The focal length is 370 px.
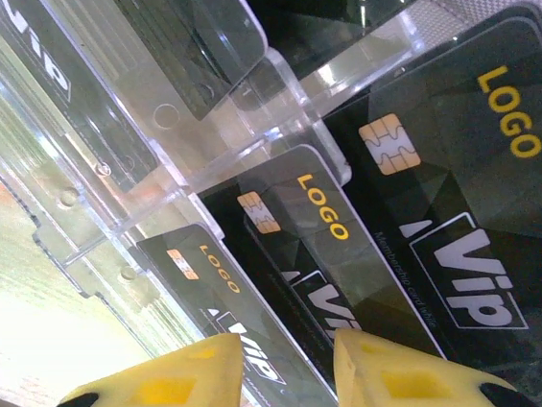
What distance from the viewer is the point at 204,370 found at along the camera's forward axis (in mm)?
72

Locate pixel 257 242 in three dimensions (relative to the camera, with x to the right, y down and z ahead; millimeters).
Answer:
(-3, 9, 89)

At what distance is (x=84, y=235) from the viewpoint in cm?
14.7

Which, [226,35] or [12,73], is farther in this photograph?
[12,73]

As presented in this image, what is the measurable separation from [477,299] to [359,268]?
0.03 meters

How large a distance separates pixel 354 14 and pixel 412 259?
0.05 meters

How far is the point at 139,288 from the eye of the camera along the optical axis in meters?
0.15

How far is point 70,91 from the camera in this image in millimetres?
94

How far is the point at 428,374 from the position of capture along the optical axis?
0.227ft

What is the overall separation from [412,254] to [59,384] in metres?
0.15

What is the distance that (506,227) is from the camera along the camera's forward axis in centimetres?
6.5

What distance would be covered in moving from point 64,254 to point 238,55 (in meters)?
0.12

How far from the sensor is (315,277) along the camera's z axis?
3.34 inches

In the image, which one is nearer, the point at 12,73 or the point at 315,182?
the point at 315,182

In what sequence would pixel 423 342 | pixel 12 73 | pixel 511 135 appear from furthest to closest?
pixel 12 73
pixel 423 342
pixel 511 135

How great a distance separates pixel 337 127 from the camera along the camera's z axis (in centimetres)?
7.3

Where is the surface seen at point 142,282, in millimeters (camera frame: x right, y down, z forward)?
(-53, 32, 154)
